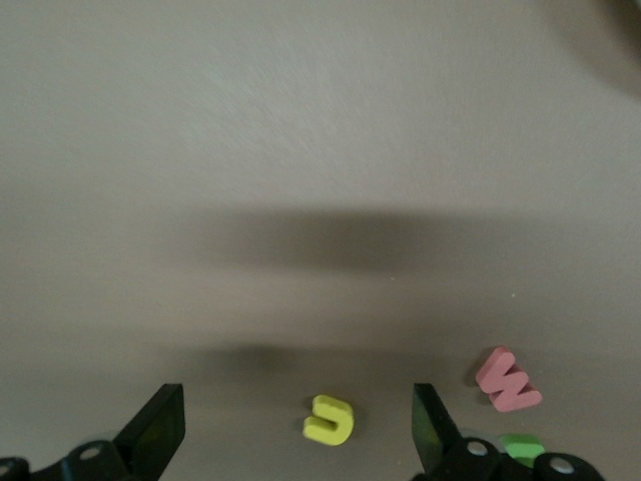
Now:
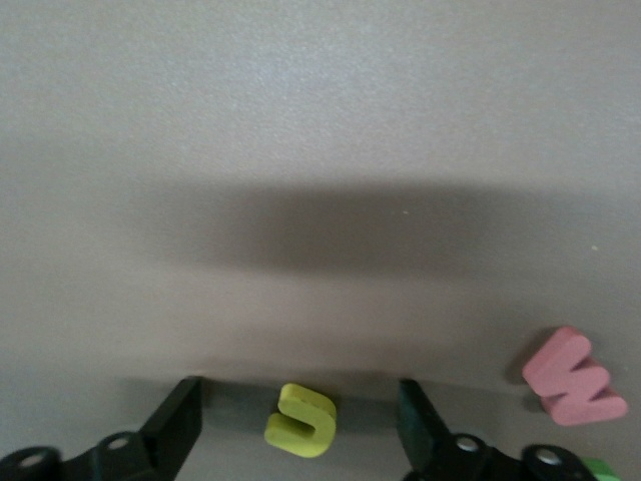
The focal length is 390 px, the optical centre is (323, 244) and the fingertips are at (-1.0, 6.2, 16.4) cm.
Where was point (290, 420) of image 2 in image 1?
[321, 419]
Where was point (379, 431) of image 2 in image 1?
[382, 423]
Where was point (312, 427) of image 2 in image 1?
[337, 424]
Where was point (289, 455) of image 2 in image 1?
[320, 444]
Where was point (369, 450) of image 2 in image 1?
[375, 437]
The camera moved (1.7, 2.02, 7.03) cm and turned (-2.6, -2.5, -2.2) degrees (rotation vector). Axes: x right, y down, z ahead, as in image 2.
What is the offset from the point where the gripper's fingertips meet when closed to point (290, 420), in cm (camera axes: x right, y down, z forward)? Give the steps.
Match in image 1: (321, 419)
Lens distortion: small
Corrected for the turn = (321, 419) rotated by (2.6, 2.5, 2.2) degrees = (332, 398)
Shift in x = 332 - 290 = 42 px
Pixels from centre = 332 - 323 = 9 px
Depth = (focal length × move right - pixels from centre × move ahead) / shift = (390 × 1.7 - 9 × 7.03) / 42 = (663 - 63.27) / 42 = 599.73 / 42 = 14.3 cm
Right of the camera = (x - centre x) × depth / focal length = (290 - 323) × 14.3 / 390 = -1.2 cm
Down from the camera = (y - centre y) × depth / focal length = (420 - 244) × 14.3 / 390 = 6.5 cm
From the fingertips = (right, down, depth) - fingertips = (-1.2, 6.5, 14.3) - (-1.0, 6.2, 16.4) = (-0.2, 0.3, -2.1) cm
Between the fingers? yes
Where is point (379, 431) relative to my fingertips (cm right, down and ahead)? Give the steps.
Match in image 1: (382, 423)
Lens distortion: small
Corrected for the turn = (382, 423) rotated by (2.6, 2.5, 2.2) degrees = (392, 406)
Shift in y = 406 - 431 = -25 px
Pixels from centre = 406 - 244 = 162 px
Depth = (focal length × move down - pixels from centre × move ahead) / shift = (390 × 2.02 - 162 × 7.03) / (-25) = (787.8 - 1138.86) / (-25) = -351.06 / (-25) = 14.0 cm
Right of the camera = (x - centre x) × depth / focal length = (379 - 323) × 14.0 / 390 = 2.0 cm
Down from the camera = (y - centre y) × depth / focal length = (431 - 244) × 14.0 / 390 = 6.7 cm
From the fingertips = (right, down, depth) - fingertips = (2.0, 6.7, 14.0) - (-1.0, 6.2, 16.4) = (3.0, 0.5, -2.4) cm
Between the fingers? maybe
